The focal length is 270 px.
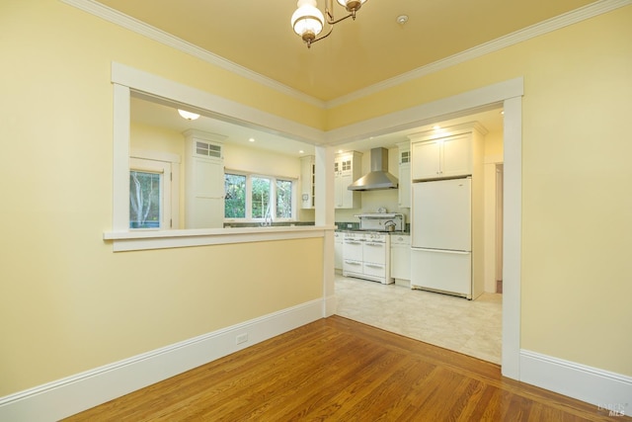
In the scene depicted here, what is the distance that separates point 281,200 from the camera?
259 inches

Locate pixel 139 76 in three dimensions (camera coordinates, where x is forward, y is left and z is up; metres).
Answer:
(2.02, 1.31, 1.00)

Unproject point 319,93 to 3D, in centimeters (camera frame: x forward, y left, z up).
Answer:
(324, -4, 140)

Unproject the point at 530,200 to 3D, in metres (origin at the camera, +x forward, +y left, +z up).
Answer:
(2.08, -1.65, 0.08)

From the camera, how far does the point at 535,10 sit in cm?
189

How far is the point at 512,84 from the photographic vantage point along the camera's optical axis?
2150 millimetres

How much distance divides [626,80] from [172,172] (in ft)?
17.6

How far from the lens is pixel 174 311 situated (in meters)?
2.21

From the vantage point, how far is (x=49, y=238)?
1692 mm

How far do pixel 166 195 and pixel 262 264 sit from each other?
9.03ft

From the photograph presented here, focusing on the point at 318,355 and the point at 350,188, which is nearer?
the point at 318,355

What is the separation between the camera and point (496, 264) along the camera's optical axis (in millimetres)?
4977

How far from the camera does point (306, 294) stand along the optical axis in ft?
10.8

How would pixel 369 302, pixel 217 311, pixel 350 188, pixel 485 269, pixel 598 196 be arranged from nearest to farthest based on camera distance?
pixel 598 196 < pixel 217 311 < pixel 369 302 < pixel 485 269 < pixel 350 188

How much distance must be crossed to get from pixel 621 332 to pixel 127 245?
11.2ft

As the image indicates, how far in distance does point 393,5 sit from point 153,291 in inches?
107

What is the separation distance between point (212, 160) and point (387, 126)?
10.9ft

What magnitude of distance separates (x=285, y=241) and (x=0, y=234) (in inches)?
84.1

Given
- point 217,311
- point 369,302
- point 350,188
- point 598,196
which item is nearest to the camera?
point 598,196

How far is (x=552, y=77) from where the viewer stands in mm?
2008

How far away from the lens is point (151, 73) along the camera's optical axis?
2086mm

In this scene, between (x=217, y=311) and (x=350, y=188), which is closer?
(x=217, y=311)

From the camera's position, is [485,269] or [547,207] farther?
[485,269]
